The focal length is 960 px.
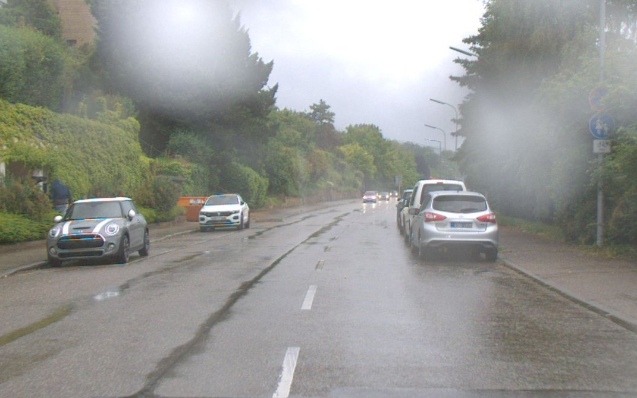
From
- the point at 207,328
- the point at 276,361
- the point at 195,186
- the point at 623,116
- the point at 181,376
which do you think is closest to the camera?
the point at 181,376

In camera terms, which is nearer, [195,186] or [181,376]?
[181,376]

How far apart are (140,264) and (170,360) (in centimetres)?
1163

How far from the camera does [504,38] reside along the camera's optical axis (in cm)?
3519

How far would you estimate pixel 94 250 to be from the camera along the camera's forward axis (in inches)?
823

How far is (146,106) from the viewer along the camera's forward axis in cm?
6209

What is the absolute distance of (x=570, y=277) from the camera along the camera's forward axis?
16.7 meters

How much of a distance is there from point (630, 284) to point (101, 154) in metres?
28.7

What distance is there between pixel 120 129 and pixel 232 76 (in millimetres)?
23691

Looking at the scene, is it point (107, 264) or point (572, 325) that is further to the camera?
point (107, 264)

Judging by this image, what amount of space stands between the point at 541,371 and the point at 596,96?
16.0 metres

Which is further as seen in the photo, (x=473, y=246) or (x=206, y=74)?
(x=206, y=74)

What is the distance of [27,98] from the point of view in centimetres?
3243

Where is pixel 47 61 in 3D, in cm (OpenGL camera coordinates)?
(-950, 459, -3388)

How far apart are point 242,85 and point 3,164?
3791 centimetres

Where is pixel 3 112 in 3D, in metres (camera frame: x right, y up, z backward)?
(-9.71, 2.55, -29.93)

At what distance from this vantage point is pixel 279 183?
71.8 meters

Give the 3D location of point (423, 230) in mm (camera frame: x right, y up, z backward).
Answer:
(2388, -672, -21831)

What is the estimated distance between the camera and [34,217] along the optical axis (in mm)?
27271

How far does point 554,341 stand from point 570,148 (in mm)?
16990

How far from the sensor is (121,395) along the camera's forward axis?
7197 millimetres

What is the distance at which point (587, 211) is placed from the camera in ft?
77.8

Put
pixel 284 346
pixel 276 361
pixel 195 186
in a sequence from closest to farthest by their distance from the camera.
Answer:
pixel 276 361 < pixel 284 346 < pixel 195 186
